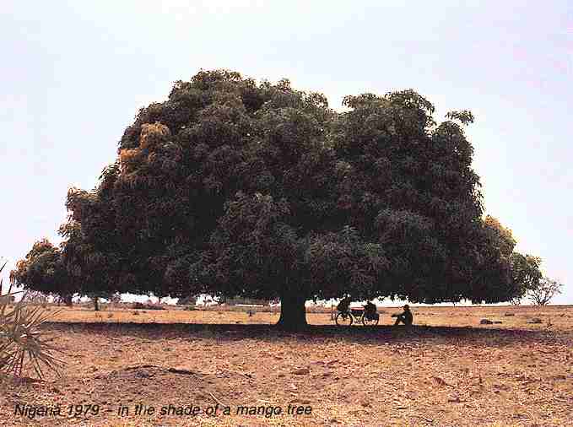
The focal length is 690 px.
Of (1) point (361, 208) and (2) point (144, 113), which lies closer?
(1) point (361, 208)

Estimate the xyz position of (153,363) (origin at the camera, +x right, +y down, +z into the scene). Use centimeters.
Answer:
(-356, 400, 1848)

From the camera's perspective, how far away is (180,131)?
95.7 feet

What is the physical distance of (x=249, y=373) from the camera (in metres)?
16.7

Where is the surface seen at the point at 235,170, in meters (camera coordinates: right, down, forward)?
(-2.00, -1.72, 27.34)

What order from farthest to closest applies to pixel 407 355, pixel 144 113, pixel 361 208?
1. pixel 144 113
2. pixel 361 208
3. pixel 407 355

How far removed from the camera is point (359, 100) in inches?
1169

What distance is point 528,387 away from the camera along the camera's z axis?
15.8 m

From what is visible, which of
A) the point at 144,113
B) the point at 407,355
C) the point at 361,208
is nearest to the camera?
the point at 407,355

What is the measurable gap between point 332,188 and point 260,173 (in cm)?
301

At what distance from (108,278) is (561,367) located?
18160 mm

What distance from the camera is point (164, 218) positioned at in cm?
2850

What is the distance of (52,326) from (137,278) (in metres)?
3.83

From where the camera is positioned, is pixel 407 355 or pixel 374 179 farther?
pixel 374 179

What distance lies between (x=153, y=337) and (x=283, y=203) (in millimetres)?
6843

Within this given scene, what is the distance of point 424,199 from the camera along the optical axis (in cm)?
2752

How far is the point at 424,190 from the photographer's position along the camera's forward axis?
2827 centimetres

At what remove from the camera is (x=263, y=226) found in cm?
2500

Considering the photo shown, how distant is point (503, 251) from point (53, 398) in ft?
77.8

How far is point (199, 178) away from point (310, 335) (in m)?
7.90

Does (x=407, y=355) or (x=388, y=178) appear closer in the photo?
(x=407, y=355)

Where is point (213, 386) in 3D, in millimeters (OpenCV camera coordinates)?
(-1507, 3583, 14367)

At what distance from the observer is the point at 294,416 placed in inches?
500
